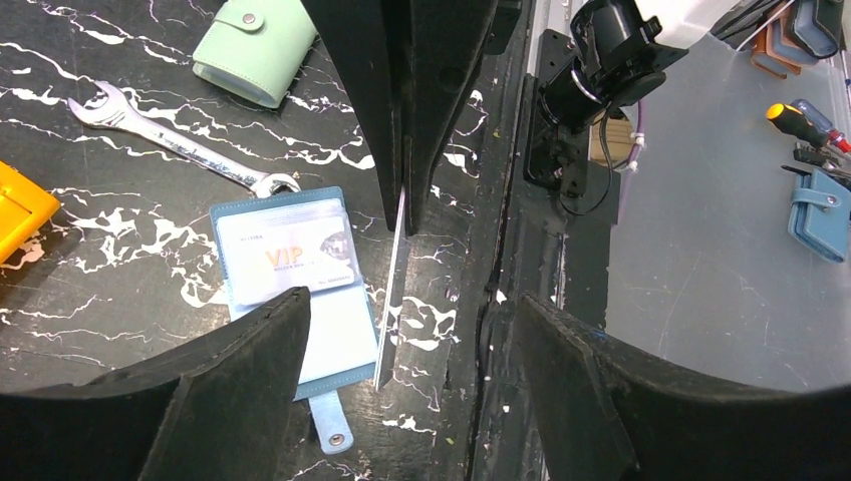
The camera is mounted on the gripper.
With pixel columns counted from the left edge, is the centre column minus the card holder at pixel 255,44's column negative or positive?

positive

Seen through the front of a slide of this image, which side holds the card holder at pixel 255,44, right or left?

left

